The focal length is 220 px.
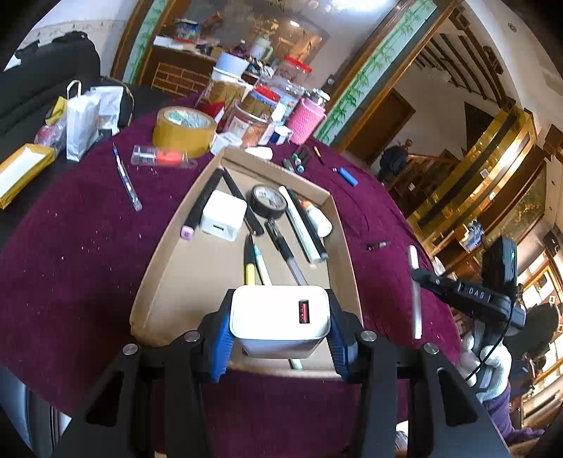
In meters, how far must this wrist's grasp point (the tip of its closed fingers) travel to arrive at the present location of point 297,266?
0.138

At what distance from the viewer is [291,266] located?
25.6cm

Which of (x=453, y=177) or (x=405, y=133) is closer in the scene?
(x=453, y=177)

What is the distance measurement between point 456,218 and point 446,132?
381.0 centimetres

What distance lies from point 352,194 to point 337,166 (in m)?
0.166

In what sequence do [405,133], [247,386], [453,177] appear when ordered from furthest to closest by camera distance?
[405,133]
[453,177]
[247,386]

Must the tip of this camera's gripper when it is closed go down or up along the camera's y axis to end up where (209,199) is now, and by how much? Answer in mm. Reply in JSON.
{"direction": "up", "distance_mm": 78}

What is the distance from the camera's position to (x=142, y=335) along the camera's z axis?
120mm

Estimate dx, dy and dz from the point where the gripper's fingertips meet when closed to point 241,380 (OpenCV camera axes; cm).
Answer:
(-3.1, 8.2, 1.6)

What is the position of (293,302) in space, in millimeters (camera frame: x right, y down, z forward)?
(6, 31, 99)

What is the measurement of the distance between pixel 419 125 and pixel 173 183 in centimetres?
574.8

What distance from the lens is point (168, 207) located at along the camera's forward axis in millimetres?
226

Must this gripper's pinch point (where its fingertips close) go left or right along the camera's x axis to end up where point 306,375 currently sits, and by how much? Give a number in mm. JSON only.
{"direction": "right", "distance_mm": 20}

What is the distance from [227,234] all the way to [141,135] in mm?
244

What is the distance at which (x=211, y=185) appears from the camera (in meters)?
0.270

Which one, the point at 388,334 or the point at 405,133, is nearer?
the point at 388,334

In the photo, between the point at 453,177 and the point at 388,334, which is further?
the point at 453,177

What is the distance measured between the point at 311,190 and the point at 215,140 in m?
0.191

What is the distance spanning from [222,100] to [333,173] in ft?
1.282

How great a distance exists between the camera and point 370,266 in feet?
1.233

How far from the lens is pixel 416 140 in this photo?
417.3 centimetres

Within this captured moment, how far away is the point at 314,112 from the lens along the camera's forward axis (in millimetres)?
540

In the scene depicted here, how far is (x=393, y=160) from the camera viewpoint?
113.22 inches

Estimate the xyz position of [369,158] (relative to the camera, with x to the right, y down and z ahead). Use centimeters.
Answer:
(224.7, -197.8, 486.4)

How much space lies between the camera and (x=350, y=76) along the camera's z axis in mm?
1017

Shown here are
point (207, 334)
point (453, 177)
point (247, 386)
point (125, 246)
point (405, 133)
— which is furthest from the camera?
point (405, 133)

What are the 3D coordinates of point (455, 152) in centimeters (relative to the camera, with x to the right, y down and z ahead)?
(445.0, -214.5, 384.3)
